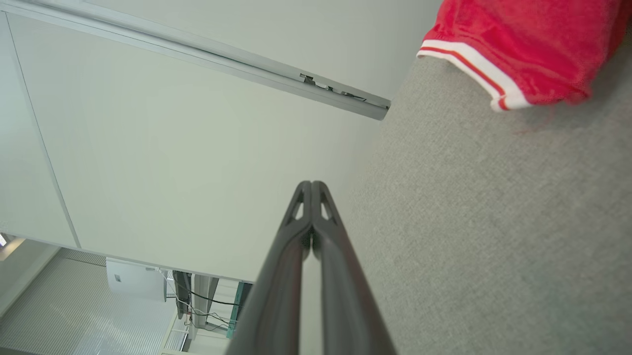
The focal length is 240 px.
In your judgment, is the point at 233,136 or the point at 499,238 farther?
the point at 233,136

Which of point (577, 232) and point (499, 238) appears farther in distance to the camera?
point (499, 238)

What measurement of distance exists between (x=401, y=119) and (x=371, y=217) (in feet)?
0.457

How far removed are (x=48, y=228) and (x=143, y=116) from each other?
89.4cm

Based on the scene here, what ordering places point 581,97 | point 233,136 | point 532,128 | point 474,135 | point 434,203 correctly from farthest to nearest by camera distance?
1. point 233,136
2. point 434,203
3. point 474,135
4. point 532,128
5. point 581,97

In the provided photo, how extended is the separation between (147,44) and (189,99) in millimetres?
160

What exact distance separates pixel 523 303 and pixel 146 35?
2.703 ft

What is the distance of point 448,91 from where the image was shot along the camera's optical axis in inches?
9.36

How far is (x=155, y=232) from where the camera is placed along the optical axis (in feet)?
3.404

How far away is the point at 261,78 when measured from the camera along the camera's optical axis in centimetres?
63.8

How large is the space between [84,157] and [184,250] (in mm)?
539

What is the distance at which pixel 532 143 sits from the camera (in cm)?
14.4

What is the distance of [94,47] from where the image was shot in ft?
1.999

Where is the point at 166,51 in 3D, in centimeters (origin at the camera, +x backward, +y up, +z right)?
(-60.8, 31.6, -37.9)

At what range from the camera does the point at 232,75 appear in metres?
0.639

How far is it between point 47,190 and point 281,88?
1053mm

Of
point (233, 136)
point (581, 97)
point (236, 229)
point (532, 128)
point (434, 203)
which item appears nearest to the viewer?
point (581, 97)

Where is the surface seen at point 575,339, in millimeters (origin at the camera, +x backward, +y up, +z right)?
(-103, -77, 121)

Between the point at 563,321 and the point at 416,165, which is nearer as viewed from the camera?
the point at 563,321

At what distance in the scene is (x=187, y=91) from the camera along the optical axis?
2.196 feet

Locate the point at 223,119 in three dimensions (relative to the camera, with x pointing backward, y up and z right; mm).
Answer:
(-714, 164, -269)

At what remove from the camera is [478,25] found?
159 millimetres

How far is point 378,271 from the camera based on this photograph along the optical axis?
0.881 feet
